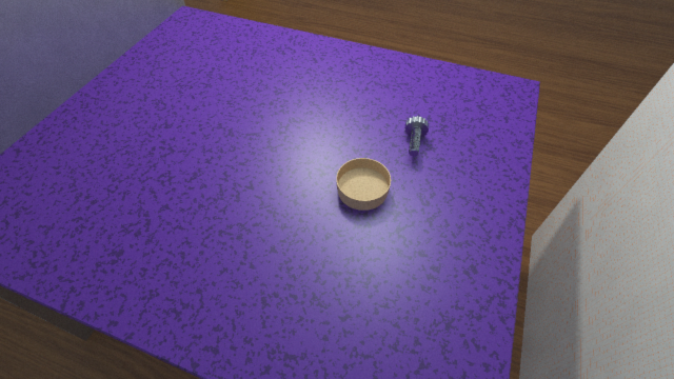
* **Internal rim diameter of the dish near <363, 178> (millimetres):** 96
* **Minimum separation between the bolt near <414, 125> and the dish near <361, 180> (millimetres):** 66
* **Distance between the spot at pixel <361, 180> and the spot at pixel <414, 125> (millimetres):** 163
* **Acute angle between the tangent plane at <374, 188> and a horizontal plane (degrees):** 0
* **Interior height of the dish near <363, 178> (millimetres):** 25
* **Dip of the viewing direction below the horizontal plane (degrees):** 53
